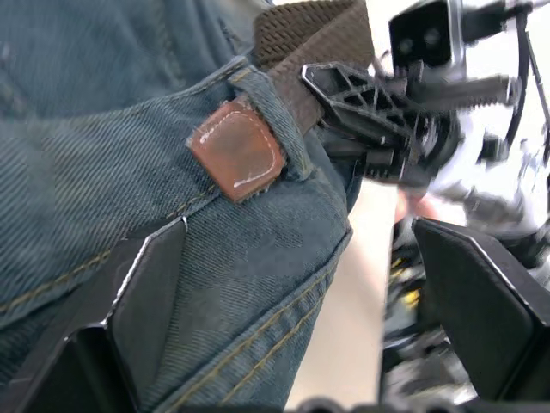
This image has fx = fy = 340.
The z-distance from the camera to the braided belt at pixel 313,47 is 15 centimetres.
The z-distance from the camera to the spot at 443,257 is 9 centimetres.
The z-distance from the camera to the spot at 508,358 is 6 centimetres.
The z-distance from the camera to the spot at 249,193 is 12 centimetres.
The z-distance from the camera to the spot at 43,288 is 7 centimetres.
The z-distance from the camera to the spot at 300,338 is 12 centimetres.
